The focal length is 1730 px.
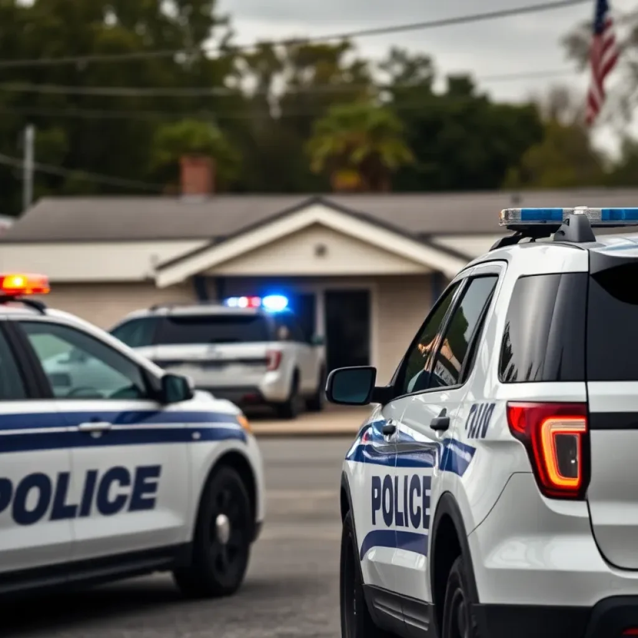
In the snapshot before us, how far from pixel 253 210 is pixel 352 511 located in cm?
3194

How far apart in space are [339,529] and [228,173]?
61.0 meters

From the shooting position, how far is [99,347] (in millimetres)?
9352

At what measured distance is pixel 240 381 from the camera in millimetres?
25328

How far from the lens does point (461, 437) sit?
5398mm

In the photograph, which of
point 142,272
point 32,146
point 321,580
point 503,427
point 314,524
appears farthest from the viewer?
point 32,146

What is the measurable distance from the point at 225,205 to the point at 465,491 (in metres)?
34.5

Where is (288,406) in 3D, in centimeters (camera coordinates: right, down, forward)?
(-47, 135, 2669)

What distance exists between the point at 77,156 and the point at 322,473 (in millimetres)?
59819

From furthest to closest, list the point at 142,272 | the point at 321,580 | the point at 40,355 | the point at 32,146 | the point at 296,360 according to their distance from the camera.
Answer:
the point at 32,146
the point at 142,272
the point at 296,360
the point at 321,580
the point at 40,355

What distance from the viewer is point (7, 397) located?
8438 mm

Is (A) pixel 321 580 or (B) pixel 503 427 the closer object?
(B) pixel 503 427

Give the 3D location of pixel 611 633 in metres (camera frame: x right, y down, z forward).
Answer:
(0.81, 0.87, 4.77)

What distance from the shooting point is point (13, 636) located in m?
8.59

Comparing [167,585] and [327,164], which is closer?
[167,585]

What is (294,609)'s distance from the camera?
934 centimetres

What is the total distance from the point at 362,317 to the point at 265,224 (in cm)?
320

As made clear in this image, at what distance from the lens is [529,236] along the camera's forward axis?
5.99 m

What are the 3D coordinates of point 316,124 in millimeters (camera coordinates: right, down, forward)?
(-98, -8724, 77812)

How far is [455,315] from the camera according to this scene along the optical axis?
6230 mm

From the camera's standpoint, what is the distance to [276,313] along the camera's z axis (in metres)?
26.5

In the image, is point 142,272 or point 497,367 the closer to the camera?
point 497,367

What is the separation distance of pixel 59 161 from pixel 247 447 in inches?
2460
